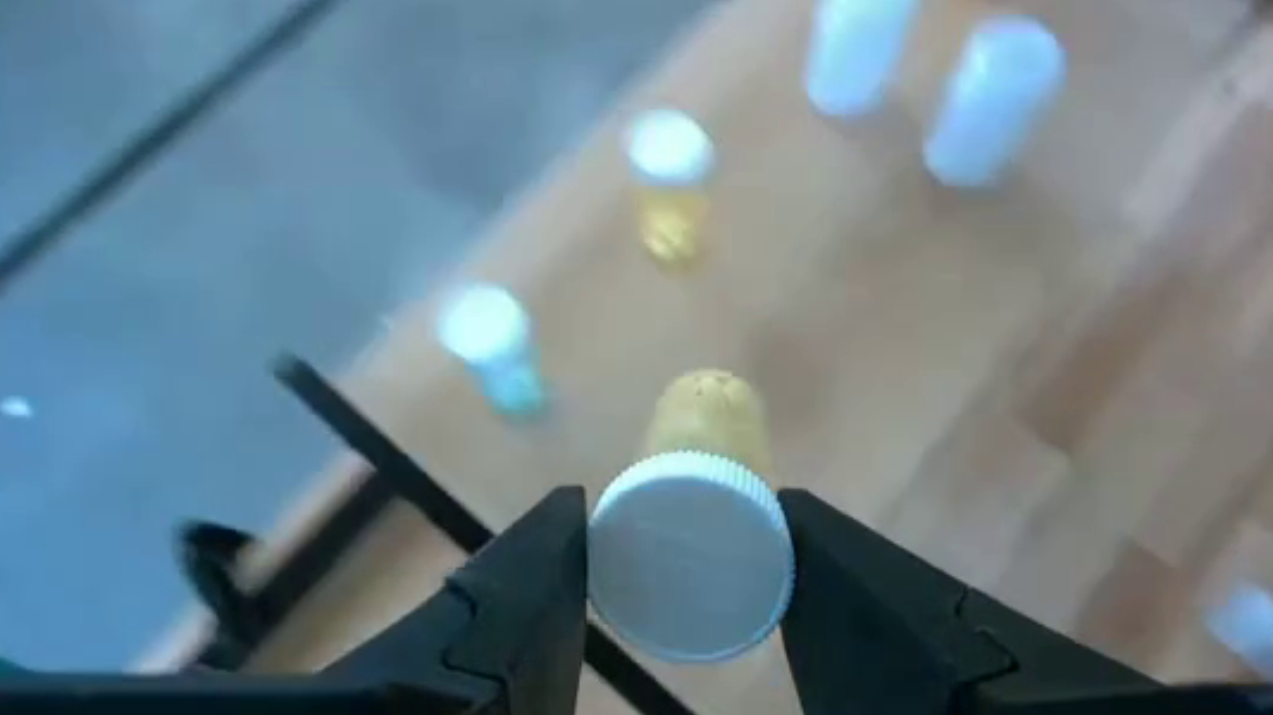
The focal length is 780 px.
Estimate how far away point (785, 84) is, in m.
0.346
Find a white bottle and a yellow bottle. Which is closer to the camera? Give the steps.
White bottle: at (864, 48), depth ≈ 30.7 cm
Yellow bottle: at (668, 139), depth ≈ 26.5 cm
Depths: 26.5 < 30.7
Closer: yellow bottle
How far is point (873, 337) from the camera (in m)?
0.302
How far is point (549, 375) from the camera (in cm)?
30.5
